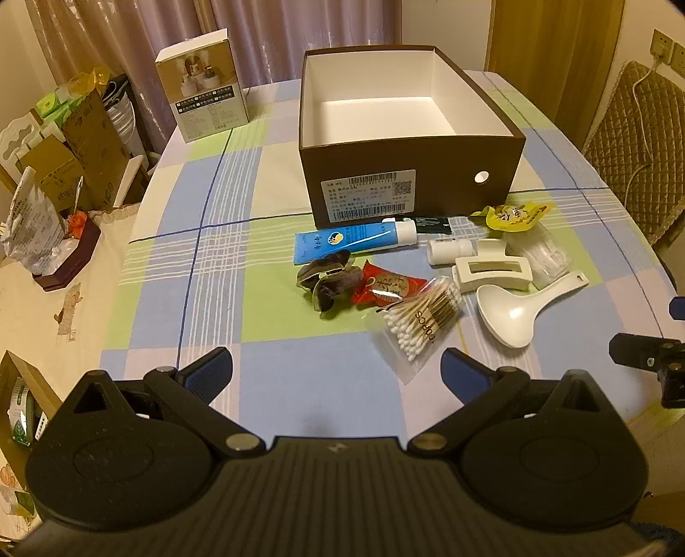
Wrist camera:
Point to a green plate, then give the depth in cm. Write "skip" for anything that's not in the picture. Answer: skip
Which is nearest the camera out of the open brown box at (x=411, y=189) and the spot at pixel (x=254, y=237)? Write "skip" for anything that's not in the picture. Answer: the open brown box at (x=411, y=189)
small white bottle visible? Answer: yes
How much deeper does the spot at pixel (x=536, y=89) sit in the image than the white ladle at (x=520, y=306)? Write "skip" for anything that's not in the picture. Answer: 40.8 centimeters
